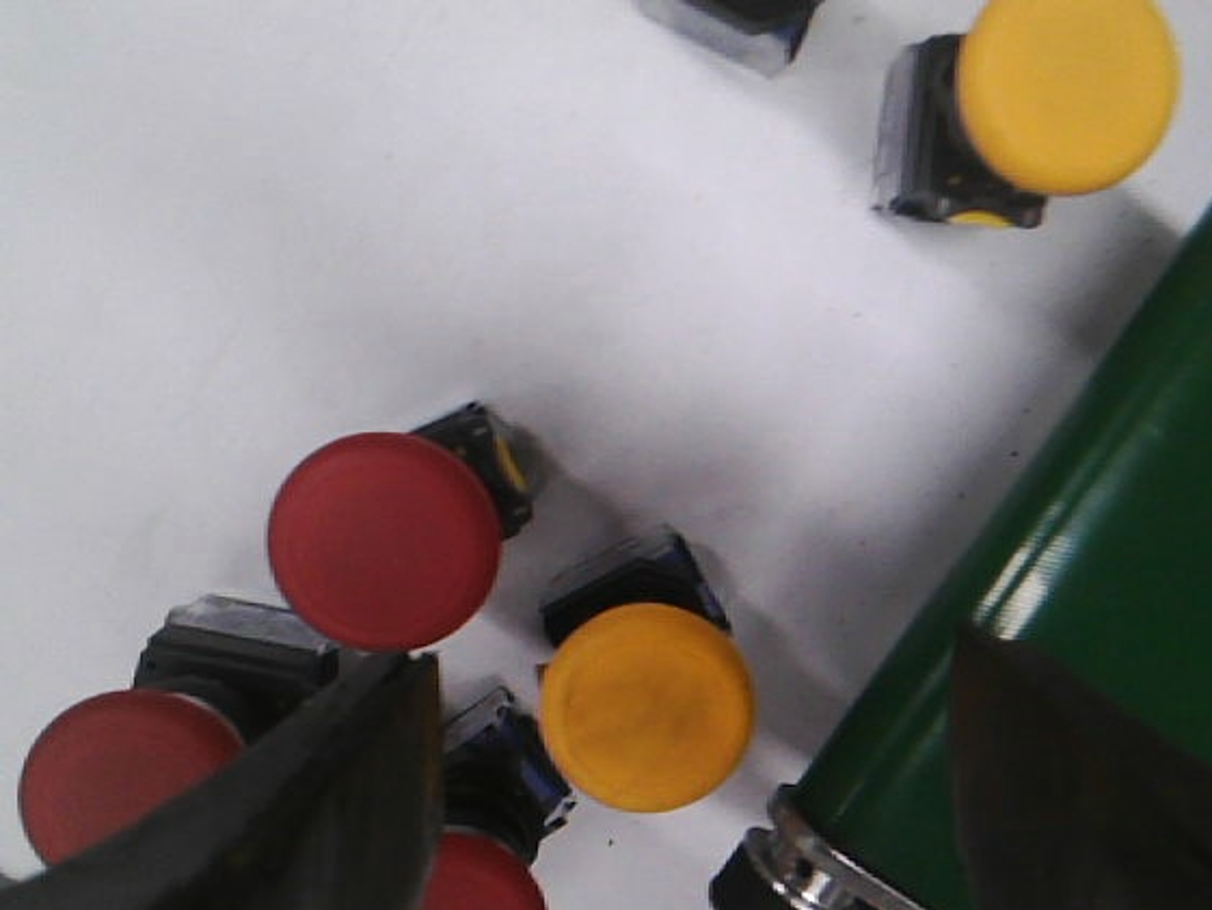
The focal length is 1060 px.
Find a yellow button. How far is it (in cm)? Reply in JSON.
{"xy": [644, 714], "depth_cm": 18.6}
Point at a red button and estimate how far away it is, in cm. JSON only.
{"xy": [381, 524], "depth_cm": 17.8}
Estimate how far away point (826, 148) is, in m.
0.25
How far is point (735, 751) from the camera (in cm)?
18.8
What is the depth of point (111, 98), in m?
0.24
